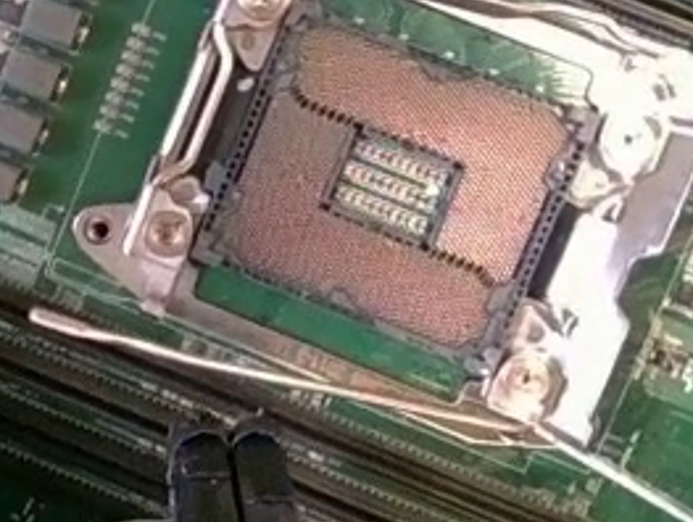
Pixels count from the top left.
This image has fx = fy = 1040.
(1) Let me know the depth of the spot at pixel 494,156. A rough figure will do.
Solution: 20 centimeters
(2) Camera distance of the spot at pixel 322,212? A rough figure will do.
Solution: 19 centimeters
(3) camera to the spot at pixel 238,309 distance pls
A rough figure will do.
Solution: 20 centimeters
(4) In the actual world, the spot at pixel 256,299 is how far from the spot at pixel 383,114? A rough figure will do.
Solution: 4 centimeters
